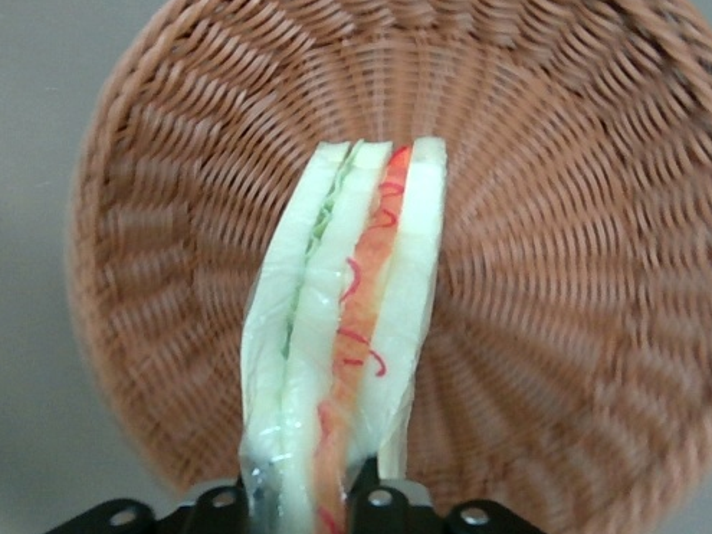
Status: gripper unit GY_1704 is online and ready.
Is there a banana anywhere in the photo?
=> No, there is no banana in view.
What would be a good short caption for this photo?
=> Gripper holding a wrapped sandwich over a wicker basket
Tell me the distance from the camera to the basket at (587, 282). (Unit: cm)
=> 25.3 cm.
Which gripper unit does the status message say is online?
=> The unit that is online is GY_1704.
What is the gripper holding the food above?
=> A woven basket
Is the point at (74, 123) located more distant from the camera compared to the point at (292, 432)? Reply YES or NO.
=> YES.
